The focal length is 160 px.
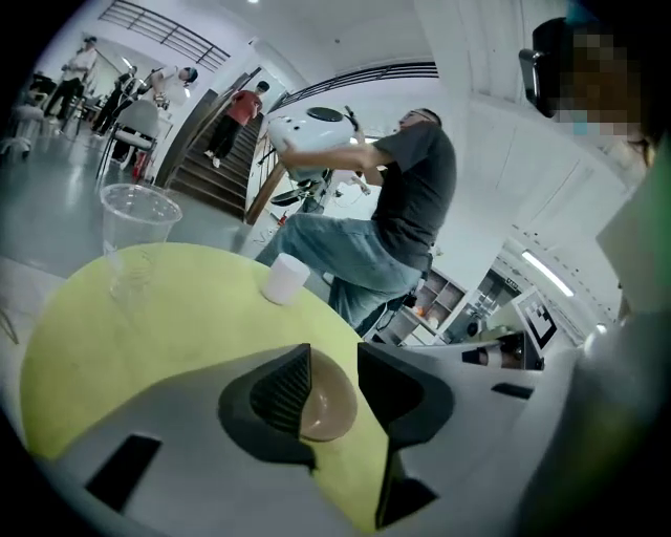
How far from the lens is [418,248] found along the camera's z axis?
1.631 ft

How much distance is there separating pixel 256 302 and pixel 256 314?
0.032 m

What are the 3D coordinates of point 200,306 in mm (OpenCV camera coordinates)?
(-205, 59, 195)

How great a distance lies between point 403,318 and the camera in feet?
5.895

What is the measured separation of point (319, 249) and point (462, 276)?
1.924m

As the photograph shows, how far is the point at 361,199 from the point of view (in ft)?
8.710

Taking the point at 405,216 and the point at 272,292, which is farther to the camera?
the point at 405,216

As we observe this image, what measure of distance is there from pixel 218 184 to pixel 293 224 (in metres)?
2.311

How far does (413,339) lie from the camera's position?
5.077 feet

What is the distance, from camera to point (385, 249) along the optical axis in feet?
1.653

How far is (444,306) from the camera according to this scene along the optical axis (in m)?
1.663

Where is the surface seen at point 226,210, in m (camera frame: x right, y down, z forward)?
(-1.592, -0.849, 1.979)

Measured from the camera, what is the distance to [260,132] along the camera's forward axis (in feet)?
10.807

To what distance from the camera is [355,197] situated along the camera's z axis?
271.8cm

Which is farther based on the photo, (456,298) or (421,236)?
(456,298)

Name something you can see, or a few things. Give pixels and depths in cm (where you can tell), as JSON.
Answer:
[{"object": "clear plastic cup", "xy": [137, 226]}, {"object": "white paper cup", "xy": [285, 280], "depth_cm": 31.4}, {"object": "staircase", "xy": [198, 169]}]

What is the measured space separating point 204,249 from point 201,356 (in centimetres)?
27.2

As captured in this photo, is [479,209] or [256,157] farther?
[256,157]
